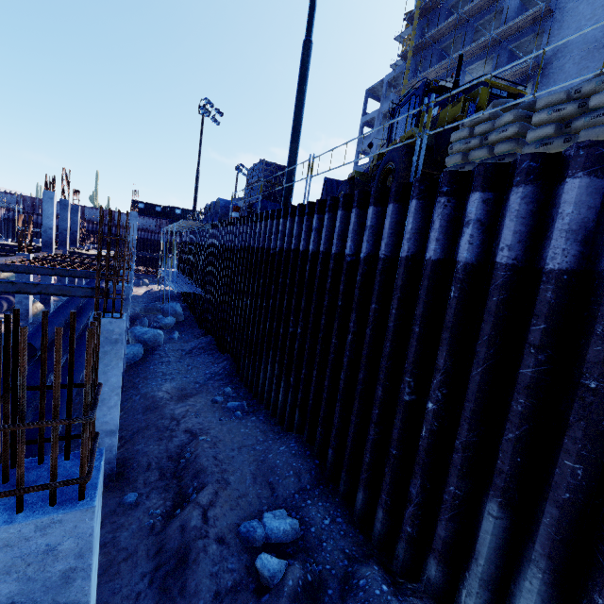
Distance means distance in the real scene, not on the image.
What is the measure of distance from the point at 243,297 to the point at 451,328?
8993 mm

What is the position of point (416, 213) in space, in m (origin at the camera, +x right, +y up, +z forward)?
(1.78, 1.37, 4.68)

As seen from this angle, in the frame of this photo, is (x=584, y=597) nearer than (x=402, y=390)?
Yes

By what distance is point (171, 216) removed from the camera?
5512cm

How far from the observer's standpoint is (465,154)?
5246mm

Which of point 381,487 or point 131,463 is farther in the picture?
point 131,463

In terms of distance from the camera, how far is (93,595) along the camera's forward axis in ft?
7.52

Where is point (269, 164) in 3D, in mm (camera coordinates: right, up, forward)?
(-1467, 6188, 13609)

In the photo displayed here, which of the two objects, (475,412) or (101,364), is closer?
(475,412)

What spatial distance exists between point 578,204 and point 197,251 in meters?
21.0

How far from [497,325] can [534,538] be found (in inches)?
86.7

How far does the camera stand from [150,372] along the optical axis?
1244 centimetres

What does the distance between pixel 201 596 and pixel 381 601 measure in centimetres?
238

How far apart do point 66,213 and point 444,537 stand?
31.7 m

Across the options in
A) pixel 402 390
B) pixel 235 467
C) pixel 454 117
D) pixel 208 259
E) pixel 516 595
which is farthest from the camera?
pixel 208 259

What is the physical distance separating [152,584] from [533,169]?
751 centimetres

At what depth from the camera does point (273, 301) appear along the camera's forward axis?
929 centimetres

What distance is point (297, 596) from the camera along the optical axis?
3930 mm

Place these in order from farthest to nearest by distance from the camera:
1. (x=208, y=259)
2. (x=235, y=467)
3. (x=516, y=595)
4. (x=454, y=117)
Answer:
(x=208, y=259) → (x=454, y=117) → (x=235, y=467) → (x=516, y=595)

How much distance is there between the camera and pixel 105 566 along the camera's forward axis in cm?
486

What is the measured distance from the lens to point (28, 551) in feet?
5.74

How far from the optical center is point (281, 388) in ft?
27.3

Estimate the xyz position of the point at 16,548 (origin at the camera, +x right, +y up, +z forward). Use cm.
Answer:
(-162, -140, 172)
